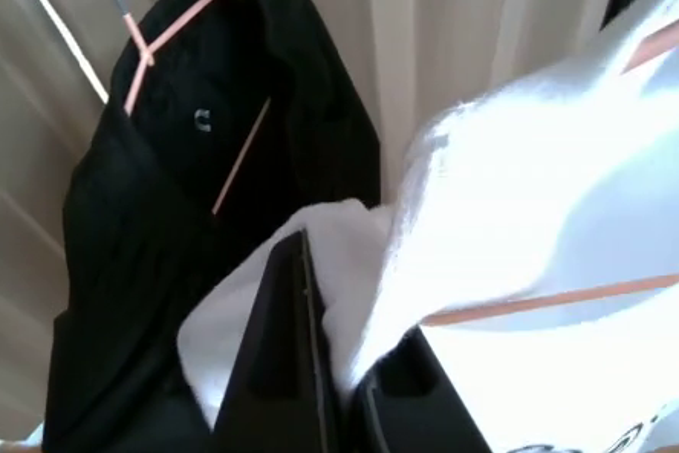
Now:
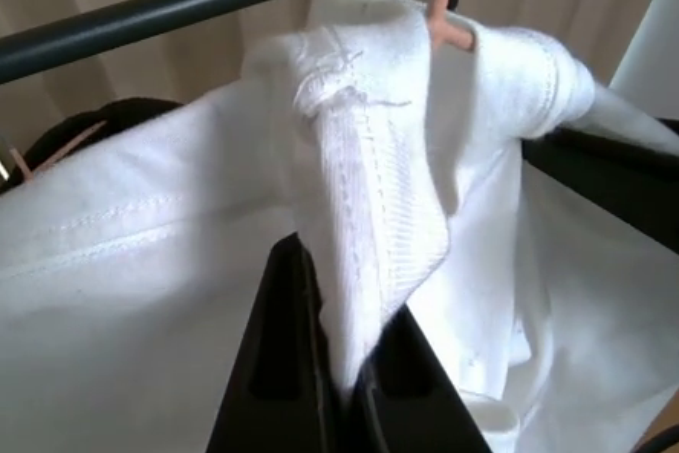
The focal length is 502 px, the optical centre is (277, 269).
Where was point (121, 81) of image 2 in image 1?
out of view
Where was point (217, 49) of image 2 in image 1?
out of view
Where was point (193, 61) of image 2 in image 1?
out of view
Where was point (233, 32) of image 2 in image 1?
out of view
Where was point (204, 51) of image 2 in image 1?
out of view
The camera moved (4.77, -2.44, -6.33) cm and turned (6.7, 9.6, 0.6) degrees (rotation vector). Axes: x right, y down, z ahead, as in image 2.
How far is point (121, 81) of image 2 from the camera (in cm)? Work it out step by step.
In image 1: out of view, so can't triangulate
Depth by eye ~ 69.5 cm
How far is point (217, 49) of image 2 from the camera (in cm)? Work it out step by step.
In image 1: out of view, so can't triangulate
Depth by eye ~ 71.3 cm
